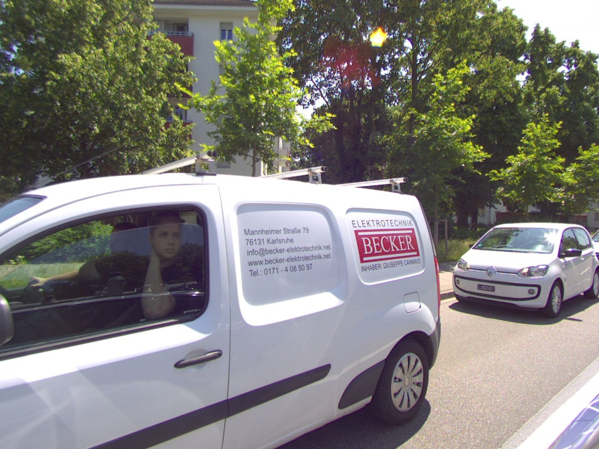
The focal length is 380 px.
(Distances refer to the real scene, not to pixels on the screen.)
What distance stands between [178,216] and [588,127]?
41.6m

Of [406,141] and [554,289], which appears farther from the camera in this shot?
[406,141]

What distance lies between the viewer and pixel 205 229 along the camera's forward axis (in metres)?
1.94

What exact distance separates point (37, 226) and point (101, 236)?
0.77 ft

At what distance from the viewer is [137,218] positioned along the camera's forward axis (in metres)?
1.64

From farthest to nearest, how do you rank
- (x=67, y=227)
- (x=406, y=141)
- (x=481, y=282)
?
(x=406, y=141) > (x=481, y=282) > (x=67, y=227)

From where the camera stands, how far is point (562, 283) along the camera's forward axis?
618cm

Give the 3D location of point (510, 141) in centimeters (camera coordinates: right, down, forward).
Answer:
(1308, -499, 2364)

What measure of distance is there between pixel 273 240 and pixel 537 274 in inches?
220

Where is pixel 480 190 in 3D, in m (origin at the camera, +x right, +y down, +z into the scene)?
(11.78, -2.16, 24.82)

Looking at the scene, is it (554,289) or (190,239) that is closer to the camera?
(190,239)

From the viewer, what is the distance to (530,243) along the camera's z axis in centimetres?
777

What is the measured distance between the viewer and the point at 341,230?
2553 millimetres

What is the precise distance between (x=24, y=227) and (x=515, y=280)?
6528mm

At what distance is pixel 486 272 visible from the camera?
6.44 metres

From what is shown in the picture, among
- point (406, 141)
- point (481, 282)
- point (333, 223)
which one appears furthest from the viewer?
point (406, 141)

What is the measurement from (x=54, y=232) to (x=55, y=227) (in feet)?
0.06

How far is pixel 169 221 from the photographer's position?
2.08 meters

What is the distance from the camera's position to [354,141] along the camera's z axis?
16290 millimetres

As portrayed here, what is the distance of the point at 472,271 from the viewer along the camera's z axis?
662 cm

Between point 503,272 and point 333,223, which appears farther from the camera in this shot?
point 503,272

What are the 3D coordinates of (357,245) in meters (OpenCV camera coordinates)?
(0.40, 0.14, 2.62)

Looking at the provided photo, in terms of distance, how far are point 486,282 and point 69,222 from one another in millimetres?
6379
